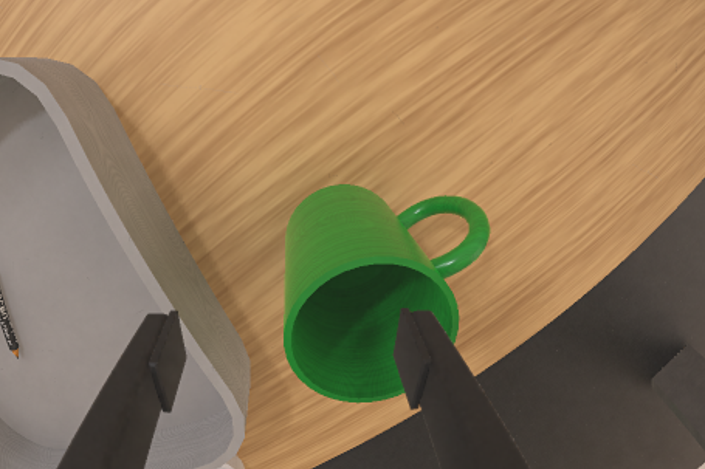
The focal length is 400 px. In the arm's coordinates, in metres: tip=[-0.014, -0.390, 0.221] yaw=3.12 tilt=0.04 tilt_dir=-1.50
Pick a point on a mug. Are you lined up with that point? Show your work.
Mug: pixel (367, 296)
Spot straight below the gripper: (289, 172)
Error right in the picture ≈ 0.049 m
Error up in the picture ≈ -0.072 m
Picture right, in the arm's axes = (cos(yaw), sin(yaw)) = (cos(3.12), sin(3.12)) = (-1.000, 0.022)
Picture up, in the arm's axes = (-sin(yaw), cos(yaw)) = (-0.022, -1.000)
Move = error right × picture right + error up × picture up = 0.049 × (-1.000, 0.022) + (-0.072) × (-0.022, -1.000) = (-0.047, 0.073) m
New position = tip + move = (-0.014, -0.390) + (-0.047, 0.073) = (-0.061, -0.317) m
Distance to move = √((-0.047)² + 0.073²) = 0.087 m
Lined up (within 0.02 m)? 0.087 ≥ 0.02, so no
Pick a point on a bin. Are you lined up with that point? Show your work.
Bin: pixel (48, 265)
Spot straight below the gripper: (289, 172)
Error right in the picture ≈ -0.176 m
Error up in the picture ≈ -0.059 m
Picture right, in the arm's axes = (cos(yaw), sin(yaw)) = (cos(3.12), sin(3.12)) = (-1.000, 0.022)
Picture up, in the arm's axes = (-sin(yaw), cos(yaw)) = (-0.022, -1.000)
Move = error right × picture right + error up × picture up = -0.176 × (-1.000, 0.022) + (-0.059) × (-0.022, -1.000) = (0.177, 0.055) m
New position = tip + move = (-0.014, -0.390) + (0.177, 0.055) = (0.163, -0.335) m
Distance to move = √(0.177² + 0.055²) = 0.185 m
Lined up (within 0.02 m)? 0.185 ≥ 0.02, so no
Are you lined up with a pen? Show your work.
Pen: pixel (2, 311)
Spot straight below the gripper: (289, 172)
Error right in the picture ≈ -0.233 m
Error up in the picture ≈ -0.097 m
Picture right, in the arm's axes = (cos(yaw), sin(yaw)) = (cos(3.12), sin(3.12)) = (-1.000, 0.022)
Picture up, in the arm's axes = (-sin(yaw), cos(yaw)) = (-0.022, -1.000)
Move = error right × picture right + error up × picture up = -0.233 × (-1.000, 0.022) + (-0.097) × (-0.022, -1.000) = (0.235, 0.092) m
New position = tip + move = (-0.014, -0.390) + (0.235, 0.092) = (0.221, -0.298) m
Distance to move = √(0.235² + 0.092²) = 0.252 m
Lined up (within 0.02 m)? 0.252 ≥ 0.02, so no
